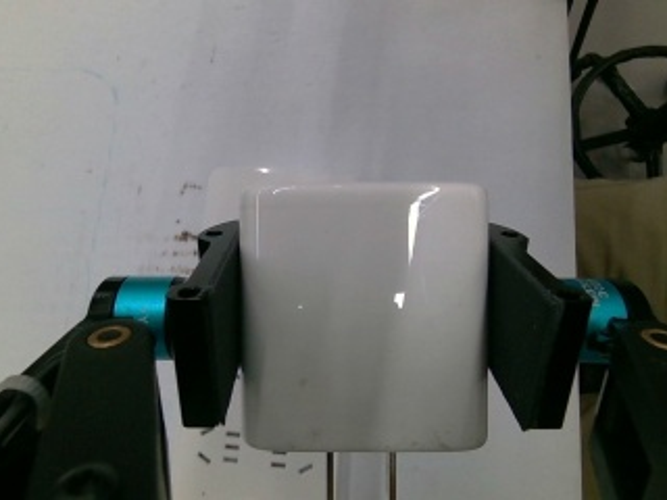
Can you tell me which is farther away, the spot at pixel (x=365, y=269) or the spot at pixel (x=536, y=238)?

Out of the spot at pixel (x=365, y=269) and the spot at pixel (x=536, y=238), the one further from the camera is the spot at pixel (x=536, y=238).

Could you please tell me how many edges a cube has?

Twelve edges

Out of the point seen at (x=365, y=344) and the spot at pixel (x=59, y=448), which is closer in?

Comparing the point seen at (x=365, y=344) with the spot at pixel (x=59, y=448), the nearer to the camera is the spot at pixel (x=59, y=448).

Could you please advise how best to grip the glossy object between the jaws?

Firmly but gently, by its sides

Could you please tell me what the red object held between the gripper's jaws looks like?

The object held between the jaws is actually white, with a glossy surface and rounded corners.

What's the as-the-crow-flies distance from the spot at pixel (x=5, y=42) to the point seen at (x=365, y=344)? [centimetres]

Between the spot at pixel (x=5, y=42) and the point seen at (x=365, y=344), the distance is 38.0 cm.

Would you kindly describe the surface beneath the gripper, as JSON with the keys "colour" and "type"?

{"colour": "white", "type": "flat surface"}

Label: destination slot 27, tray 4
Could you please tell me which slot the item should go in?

Slot 27

